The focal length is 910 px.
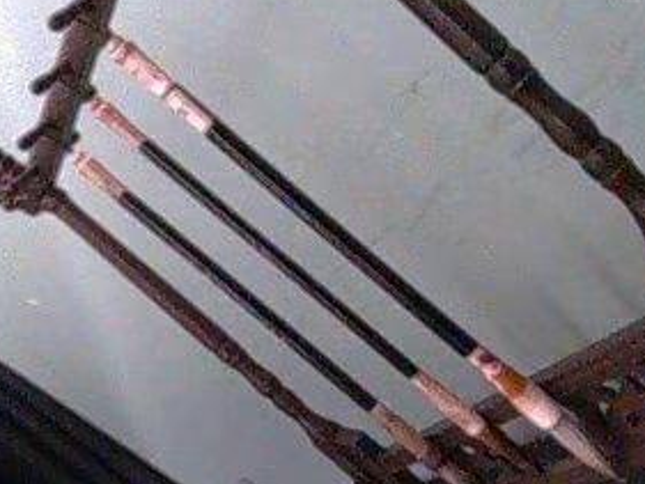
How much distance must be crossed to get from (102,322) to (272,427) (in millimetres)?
191

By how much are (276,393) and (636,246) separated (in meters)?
0.198

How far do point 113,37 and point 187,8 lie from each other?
0.159 m

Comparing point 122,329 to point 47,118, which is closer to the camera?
point 47,118

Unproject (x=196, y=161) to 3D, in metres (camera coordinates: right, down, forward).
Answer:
(-0.081, -0.050, 0.589)

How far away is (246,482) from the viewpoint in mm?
957

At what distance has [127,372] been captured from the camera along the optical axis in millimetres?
912

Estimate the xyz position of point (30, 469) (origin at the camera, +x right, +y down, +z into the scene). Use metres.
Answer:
(-0.349, 0.271, 1.047)

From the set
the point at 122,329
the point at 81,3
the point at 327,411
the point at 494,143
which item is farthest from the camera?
the point at 122,329

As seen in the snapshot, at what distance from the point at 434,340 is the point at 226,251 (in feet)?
0.553

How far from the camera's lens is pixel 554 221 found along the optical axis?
47.0 cm

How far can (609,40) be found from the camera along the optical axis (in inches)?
15.20

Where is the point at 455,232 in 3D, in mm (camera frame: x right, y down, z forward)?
(74, -4, 513)

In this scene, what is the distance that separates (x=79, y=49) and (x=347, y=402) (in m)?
0.422

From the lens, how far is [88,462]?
104.9 cm

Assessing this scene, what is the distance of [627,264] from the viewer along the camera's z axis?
0.465m

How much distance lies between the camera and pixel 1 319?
3.211ft

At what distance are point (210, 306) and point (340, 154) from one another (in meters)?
0.262

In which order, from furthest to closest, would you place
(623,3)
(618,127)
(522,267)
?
1. (522,267)
2. (618,127)
3. (623,3)

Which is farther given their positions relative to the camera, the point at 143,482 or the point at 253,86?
the point at 143,482

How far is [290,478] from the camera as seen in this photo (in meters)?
0.890

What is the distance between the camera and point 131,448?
1.059 meters

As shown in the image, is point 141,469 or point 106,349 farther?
point 141,469
